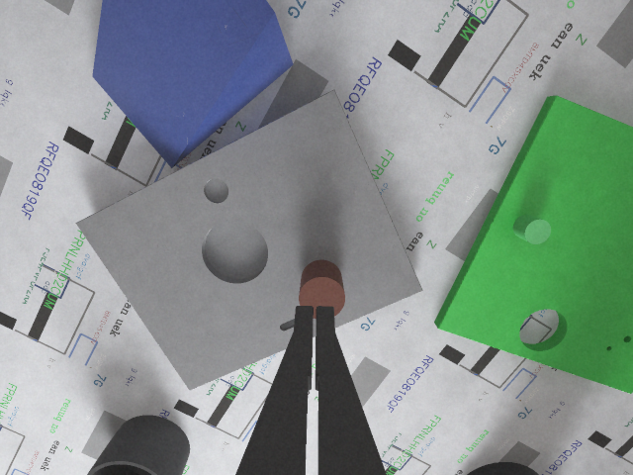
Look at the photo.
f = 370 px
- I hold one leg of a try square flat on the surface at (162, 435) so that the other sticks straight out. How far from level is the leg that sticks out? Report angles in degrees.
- 1 deg
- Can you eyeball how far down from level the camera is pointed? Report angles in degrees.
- 74 deg
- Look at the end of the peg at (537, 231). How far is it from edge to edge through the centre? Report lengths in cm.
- 2 centimetres
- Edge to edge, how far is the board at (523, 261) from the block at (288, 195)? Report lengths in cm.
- 3 centimetres
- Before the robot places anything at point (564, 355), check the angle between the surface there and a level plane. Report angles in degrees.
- 0 deg
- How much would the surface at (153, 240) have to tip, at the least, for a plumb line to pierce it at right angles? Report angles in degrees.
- 0 deg
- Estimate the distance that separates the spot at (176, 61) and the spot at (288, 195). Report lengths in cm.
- 10 centimetres
